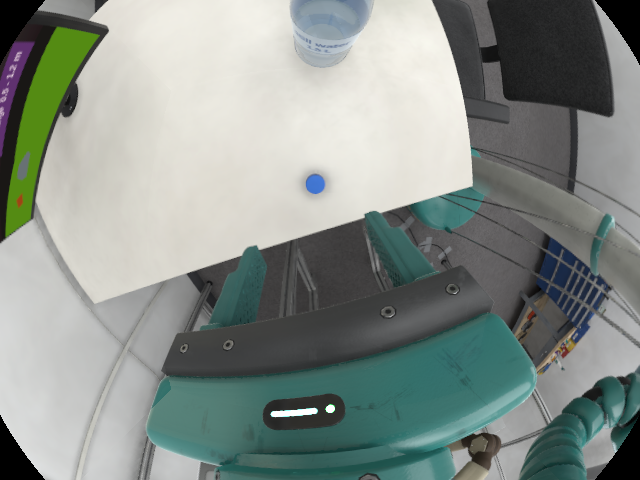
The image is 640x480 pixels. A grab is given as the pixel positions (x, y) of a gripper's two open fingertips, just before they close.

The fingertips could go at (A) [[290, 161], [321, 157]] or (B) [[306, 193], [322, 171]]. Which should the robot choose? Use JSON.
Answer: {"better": "B", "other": "misses"}

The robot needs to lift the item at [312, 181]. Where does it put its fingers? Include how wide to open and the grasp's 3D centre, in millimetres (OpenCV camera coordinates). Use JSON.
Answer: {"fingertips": [[300, 185], [330, 180]], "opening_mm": 55, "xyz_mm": [-9, -105, 392]}

